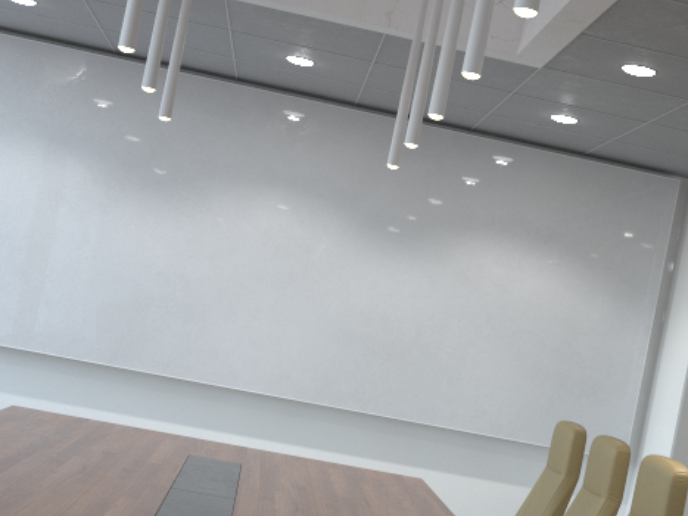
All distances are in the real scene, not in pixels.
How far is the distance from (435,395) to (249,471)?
190 inches

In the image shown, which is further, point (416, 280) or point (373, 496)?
point (416, 280)

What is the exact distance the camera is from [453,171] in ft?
36.2

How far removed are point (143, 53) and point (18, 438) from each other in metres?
5.44

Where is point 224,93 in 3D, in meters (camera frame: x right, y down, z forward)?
(-0.97, -1.34, 10.95)

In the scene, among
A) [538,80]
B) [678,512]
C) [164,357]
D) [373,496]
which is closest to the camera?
[678,512]

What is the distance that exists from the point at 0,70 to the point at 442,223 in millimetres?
3777

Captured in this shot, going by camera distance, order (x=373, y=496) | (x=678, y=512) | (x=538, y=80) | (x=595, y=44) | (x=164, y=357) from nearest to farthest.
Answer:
(x=678, y=512) → (x=373, y=496) → (x=595, y=44) → (x=538, y=80) → (x=164, y=357)

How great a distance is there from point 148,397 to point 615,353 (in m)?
3.97

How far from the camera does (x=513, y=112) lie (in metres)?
10.0

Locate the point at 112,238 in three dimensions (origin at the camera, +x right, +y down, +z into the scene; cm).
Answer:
(-188, -15, 1085)

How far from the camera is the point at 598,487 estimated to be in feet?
18.6

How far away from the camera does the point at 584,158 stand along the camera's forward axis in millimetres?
11308

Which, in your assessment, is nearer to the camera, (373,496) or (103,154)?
(373,496)

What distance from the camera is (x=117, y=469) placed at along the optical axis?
5.53 metres

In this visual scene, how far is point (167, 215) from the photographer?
429 inches

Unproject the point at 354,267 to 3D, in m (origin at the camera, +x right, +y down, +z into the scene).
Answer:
(0.09, 0.08, 10.95)

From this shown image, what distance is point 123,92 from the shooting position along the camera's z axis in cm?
1091

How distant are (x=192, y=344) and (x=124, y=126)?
1.85 m

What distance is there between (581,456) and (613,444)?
75cm

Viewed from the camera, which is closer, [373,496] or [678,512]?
[678,512]

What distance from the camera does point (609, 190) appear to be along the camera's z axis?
437 inches

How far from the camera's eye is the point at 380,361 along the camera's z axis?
1094 cm
